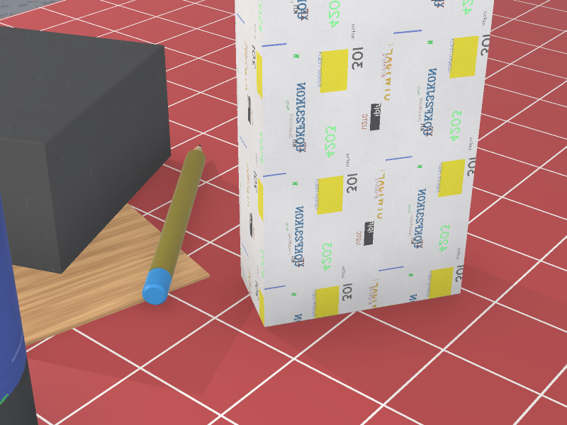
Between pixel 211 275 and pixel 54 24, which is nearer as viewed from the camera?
pixel 211 275

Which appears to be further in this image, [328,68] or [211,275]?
[211,275]

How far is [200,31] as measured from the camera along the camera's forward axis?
709 millimetres

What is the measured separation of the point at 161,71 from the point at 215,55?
172 millimetres

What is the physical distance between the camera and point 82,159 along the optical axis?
431 mm

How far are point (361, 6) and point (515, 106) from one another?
27.9 centimetres

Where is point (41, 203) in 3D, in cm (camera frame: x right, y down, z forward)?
(-10.3, -0.4, 41.3)

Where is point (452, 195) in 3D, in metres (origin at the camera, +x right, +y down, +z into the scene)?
(0.068, -0.007, 0.392)

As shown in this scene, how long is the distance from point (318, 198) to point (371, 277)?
0.156 feet

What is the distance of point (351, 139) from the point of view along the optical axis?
36.5 centimetres

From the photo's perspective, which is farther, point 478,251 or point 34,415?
point 478,251

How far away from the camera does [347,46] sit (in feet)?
1.135

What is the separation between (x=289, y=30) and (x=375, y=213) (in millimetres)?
88

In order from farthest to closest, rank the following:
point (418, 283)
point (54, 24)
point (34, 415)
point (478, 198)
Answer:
point (54, 24), point (478, 198), point (418, 283), point (34, 415)

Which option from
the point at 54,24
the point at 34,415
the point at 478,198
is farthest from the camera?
the point at 54,24

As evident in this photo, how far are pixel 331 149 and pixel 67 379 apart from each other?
133 mm

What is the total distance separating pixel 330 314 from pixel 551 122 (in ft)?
0.786

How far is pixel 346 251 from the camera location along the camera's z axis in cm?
39.1

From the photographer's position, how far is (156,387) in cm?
36.6

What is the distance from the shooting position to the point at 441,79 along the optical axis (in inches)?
14.32

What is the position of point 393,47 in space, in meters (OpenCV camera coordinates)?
(0.040, -0.060, 0.352)

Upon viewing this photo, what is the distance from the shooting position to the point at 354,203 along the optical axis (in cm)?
38.0

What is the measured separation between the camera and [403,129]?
0.370 meters
